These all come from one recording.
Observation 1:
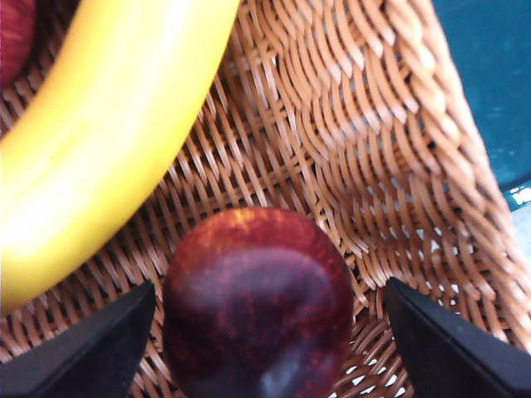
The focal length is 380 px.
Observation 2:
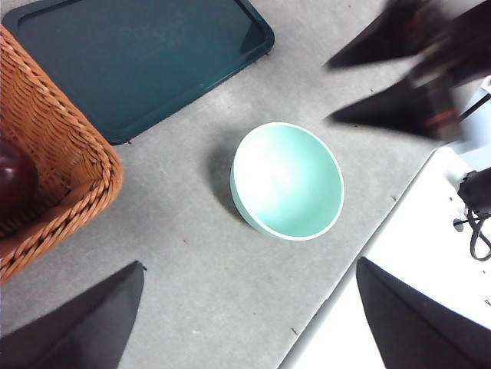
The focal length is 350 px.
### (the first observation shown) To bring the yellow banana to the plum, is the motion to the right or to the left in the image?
Right.

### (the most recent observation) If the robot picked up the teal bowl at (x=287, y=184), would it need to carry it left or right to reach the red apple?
Left.

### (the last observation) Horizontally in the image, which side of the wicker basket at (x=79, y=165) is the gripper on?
Right.

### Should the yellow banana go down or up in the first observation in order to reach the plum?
Down.

